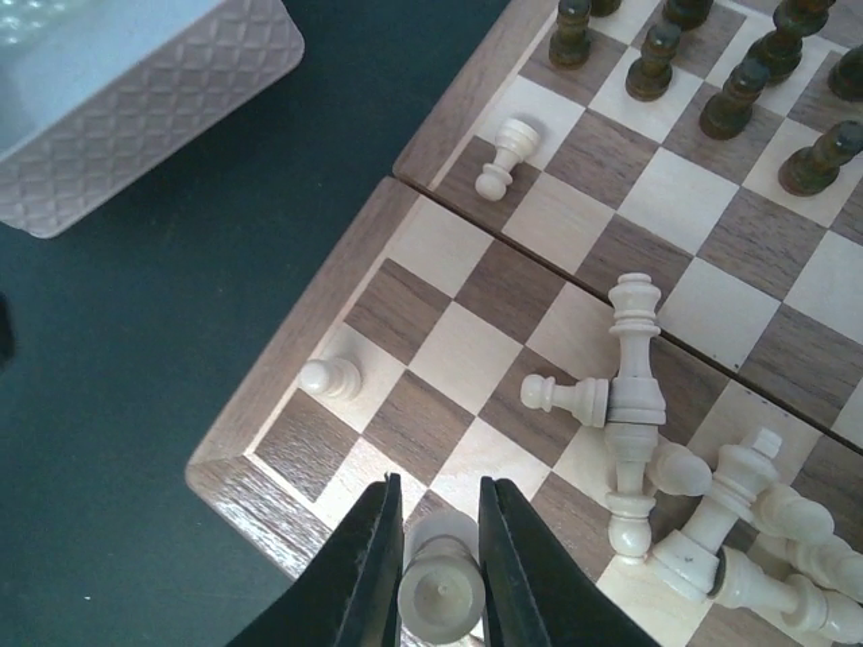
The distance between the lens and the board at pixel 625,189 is 19 centimetres.
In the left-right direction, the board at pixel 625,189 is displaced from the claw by 7 centimetres right.
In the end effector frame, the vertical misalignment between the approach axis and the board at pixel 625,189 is 3 centimetres up.
